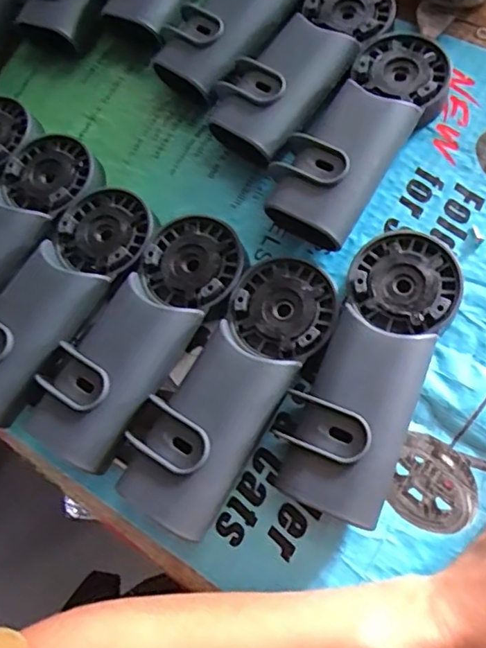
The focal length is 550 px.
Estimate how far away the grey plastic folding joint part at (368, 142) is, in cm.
36.0
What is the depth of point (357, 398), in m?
0.287
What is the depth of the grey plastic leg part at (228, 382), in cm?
31.5
